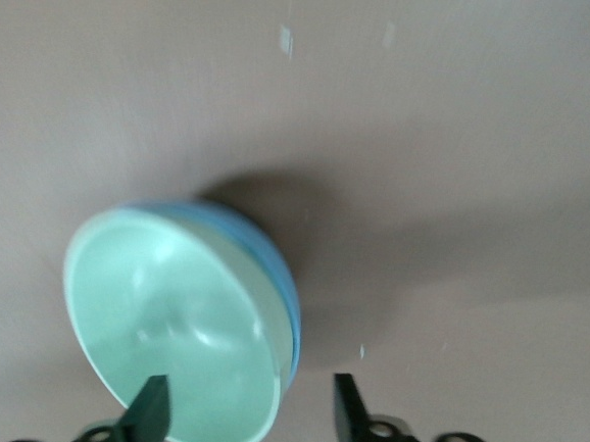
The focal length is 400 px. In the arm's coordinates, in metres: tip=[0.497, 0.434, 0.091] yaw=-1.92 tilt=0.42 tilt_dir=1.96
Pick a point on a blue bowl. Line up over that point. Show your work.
Blue bowl: pixel (283, 278)
Where the gripper would land: (304, 287)
Offset right in the image ≈ -0.002 m
Offset up in the image ≈ 0.025 m
Image right, in the arm's axes = (cos(yaw), sin(yaw)) = (cos(-1.92), sin(-1.92)) = (-0.342, -0.940)
Image up, in the arm's axes = (-sin(yaw), cos(yaw)) = (0.940, -0.342)
Move = offset right × image right + offset up × image up = -0.002 × (-0.342, -0.940) + 0.025 × (0.940, -0.342) = (0.024, -0.007) m
New position = tip + move = (0.497, 0.434) + (0.024, -0.007) = (0.521, 0.427) m
Length of the move = √(0.024² + (-0.007)²) = 0.025 m
Lined up before the move (within 0.02 m)? 0.025 ≥ 0.02, so no
